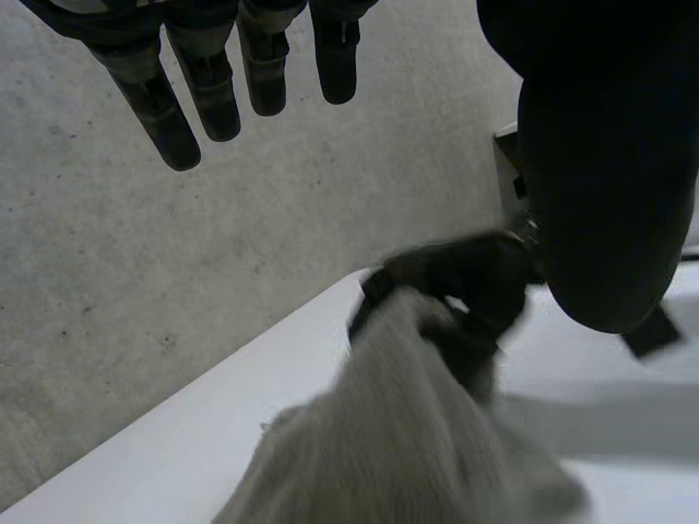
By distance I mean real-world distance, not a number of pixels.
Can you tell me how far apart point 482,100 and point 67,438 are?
1.593 m

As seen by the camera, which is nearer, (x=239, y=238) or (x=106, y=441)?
(x=106, y=441)

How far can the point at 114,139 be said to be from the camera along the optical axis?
621mm

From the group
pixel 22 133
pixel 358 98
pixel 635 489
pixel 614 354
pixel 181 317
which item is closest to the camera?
pixel 635 489

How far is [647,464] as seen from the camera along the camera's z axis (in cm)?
24.9

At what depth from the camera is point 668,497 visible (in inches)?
8.96

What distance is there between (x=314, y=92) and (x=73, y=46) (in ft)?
1.531

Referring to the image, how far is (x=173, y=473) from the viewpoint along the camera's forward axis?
41.9 cm

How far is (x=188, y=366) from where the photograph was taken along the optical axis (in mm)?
667

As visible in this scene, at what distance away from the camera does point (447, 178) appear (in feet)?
4.380

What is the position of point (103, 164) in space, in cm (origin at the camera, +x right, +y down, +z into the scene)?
(-35.2, -14.5, 60.6)

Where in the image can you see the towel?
(404,438)

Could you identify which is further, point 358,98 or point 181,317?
point 358,98

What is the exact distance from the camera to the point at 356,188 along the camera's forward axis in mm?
1010

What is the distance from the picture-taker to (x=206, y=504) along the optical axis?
353mm

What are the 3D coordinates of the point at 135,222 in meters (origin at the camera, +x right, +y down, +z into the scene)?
(-0.318, -0.065, 0.632)

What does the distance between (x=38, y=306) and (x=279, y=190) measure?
1.451 feet

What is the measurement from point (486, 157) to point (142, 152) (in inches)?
49.04
